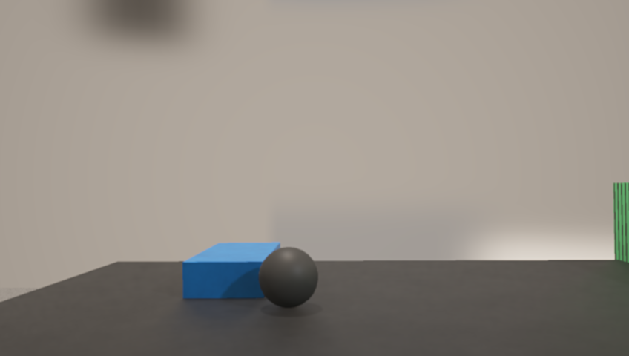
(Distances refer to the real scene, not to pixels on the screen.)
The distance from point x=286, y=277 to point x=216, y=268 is 12.0 cm.
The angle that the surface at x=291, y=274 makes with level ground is 75°.
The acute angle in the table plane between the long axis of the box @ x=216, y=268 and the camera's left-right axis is 88°.
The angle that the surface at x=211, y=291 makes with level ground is 90°.
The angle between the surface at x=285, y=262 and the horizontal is 52°.
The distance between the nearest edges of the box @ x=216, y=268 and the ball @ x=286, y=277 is 2.3 cm.
